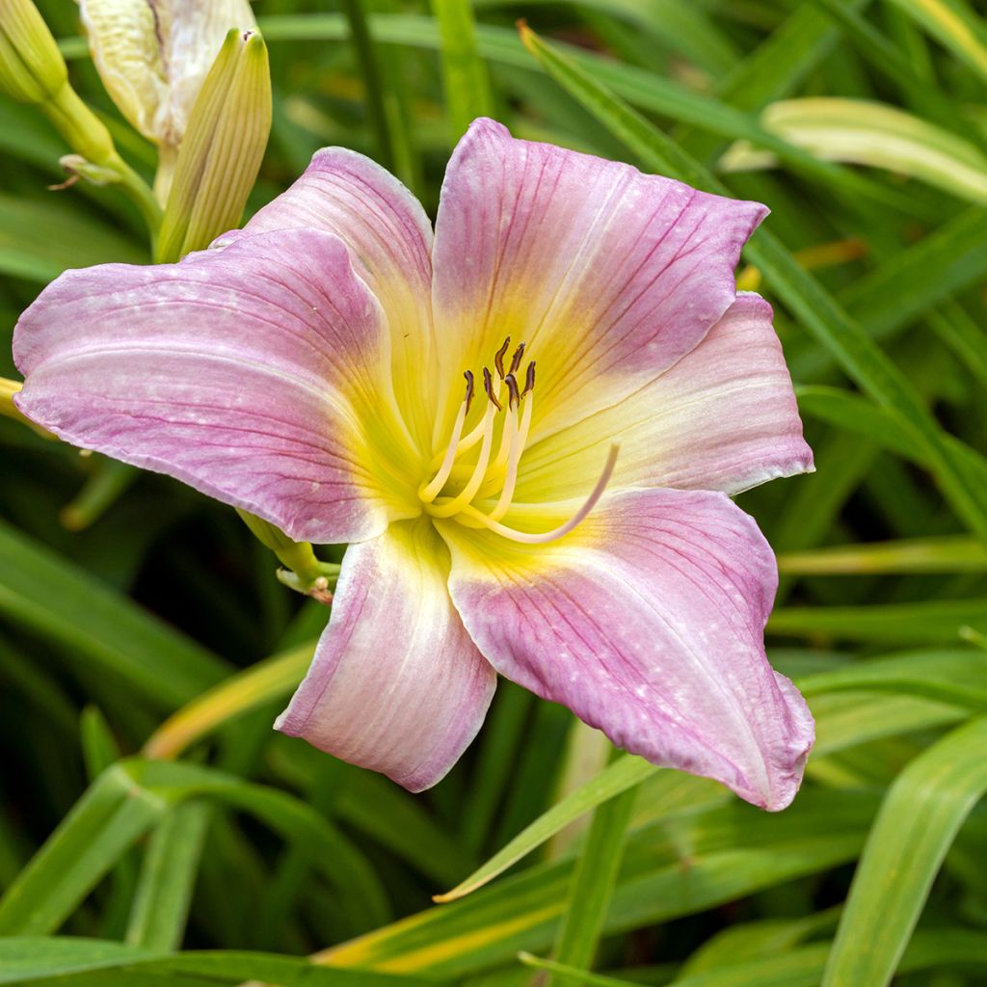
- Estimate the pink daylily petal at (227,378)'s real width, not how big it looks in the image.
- 1.5 in
